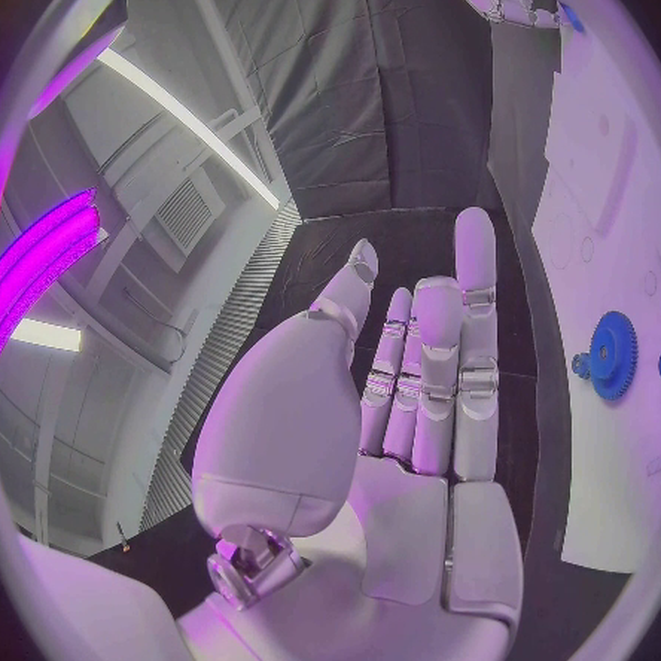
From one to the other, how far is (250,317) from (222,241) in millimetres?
1171

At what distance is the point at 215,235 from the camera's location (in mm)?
2023

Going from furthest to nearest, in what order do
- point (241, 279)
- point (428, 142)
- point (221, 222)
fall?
1. point (221, 222)
2. point (241, 279)
3. point (428, 142)

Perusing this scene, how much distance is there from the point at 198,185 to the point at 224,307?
3.811ft

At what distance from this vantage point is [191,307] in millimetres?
1842

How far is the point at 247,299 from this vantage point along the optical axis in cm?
150.8

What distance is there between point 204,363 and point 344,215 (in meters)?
1.385

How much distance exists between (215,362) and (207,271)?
40.32 inches

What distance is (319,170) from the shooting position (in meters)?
1.131

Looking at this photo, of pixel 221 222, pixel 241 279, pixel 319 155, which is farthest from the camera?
pixel 221 222

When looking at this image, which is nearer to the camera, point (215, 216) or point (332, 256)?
point (332, 256)

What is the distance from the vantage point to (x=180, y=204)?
1.584m

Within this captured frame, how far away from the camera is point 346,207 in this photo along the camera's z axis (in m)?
1.267

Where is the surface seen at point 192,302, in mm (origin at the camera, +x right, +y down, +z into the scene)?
(-1455, -240, 1854)

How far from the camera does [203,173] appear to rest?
1.675m

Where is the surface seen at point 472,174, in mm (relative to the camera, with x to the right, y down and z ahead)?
(745, -674, 794)

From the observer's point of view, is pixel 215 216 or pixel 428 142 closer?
pixel 428 142

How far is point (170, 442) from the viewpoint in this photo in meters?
1.095

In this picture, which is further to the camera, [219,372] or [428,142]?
[219,372]

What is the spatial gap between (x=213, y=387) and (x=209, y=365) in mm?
200

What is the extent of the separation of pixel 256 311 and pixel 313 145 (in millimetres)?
956

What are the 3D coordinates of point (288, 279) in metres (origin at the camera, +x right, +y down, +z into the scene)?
(-0.272, -0.264, 1.265)

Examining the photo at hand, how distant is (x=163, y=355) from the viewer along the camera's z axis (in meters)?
1.634
